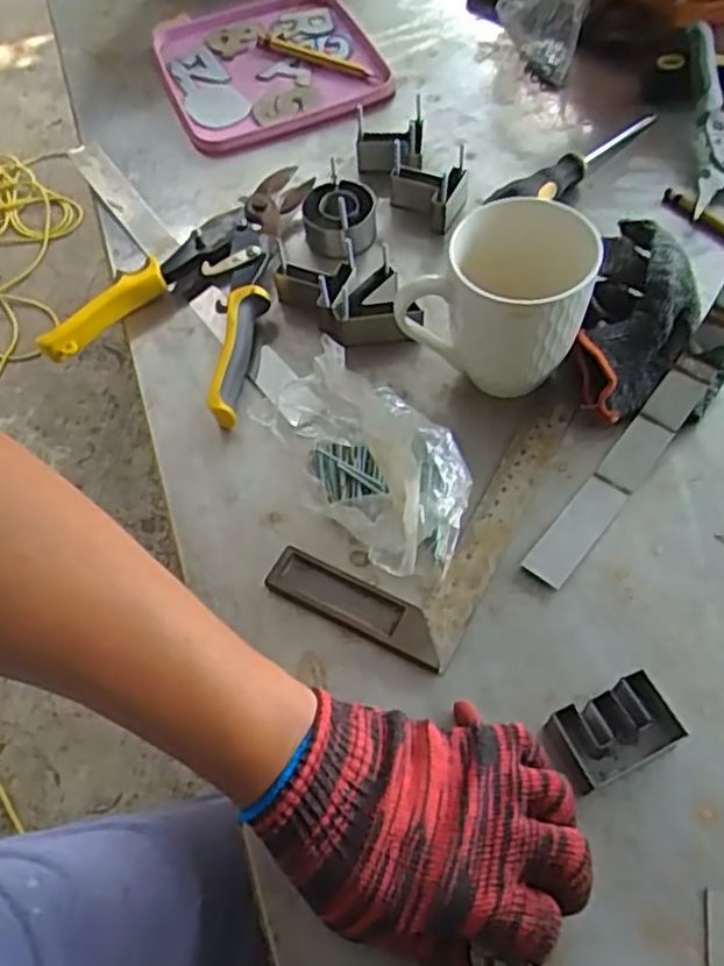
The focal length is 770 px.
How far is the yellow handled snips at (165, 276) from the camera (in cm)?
56.9
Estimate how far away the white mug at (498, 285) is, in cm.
47.6
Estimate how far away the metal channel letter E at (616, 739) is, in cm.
38.5
